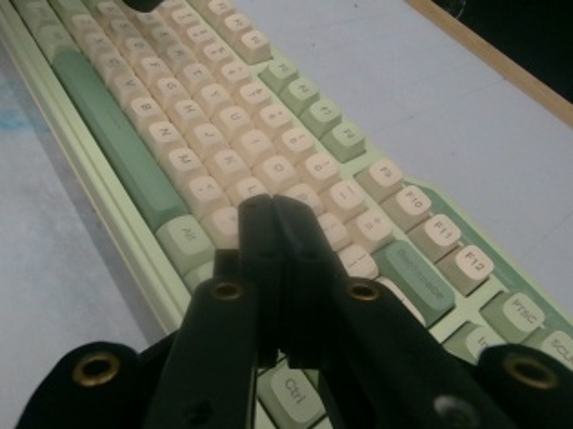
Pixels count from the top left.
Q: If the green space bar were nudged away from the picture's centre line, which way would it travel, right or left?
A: Left
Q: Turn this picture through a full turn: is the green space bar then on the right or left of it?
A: Left
